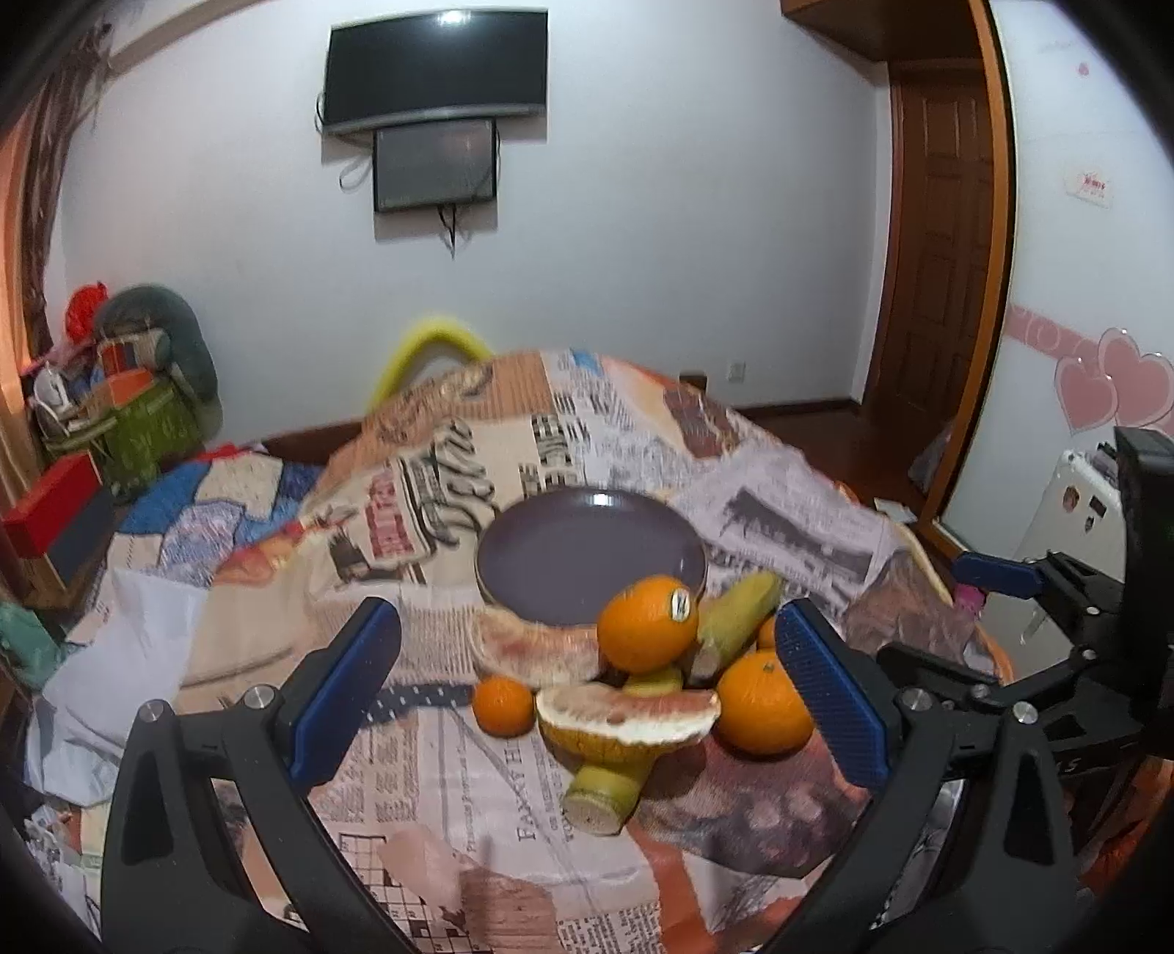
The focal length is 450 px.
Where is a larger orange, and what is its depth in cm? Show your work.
Pixel: (646, 627)
Edge pixels: (603, 654), (693, 597)
Size in the image = √((693 - 603)² + (654 - 597)²) = 107 px
Actual size ≈ 6.2 cm
Depth = focal length · actual size / size in the image = 450 · 6.2 / 107 = 26.1 cm
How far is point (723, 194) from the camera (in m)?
1.49
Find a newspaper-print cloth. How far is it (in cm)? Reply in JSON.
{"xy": [446, 816], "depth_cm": 18.2}
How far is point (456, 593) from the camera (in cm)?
34.9
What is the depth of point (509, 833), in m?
0.18
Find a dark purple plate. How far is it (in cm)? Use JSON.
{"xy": [556, 555], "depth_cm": 39.3}
